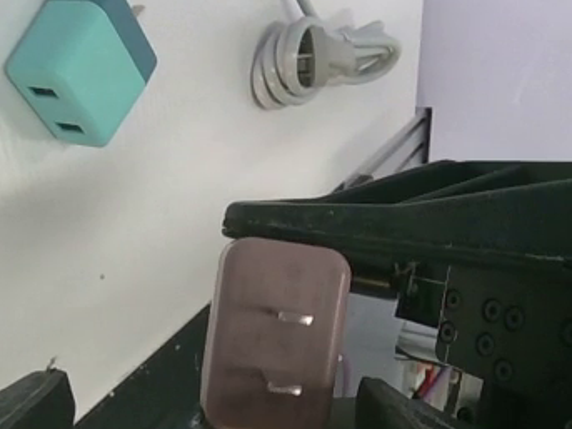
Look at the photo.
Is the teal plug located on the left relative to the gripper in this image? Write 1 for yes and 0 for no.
1
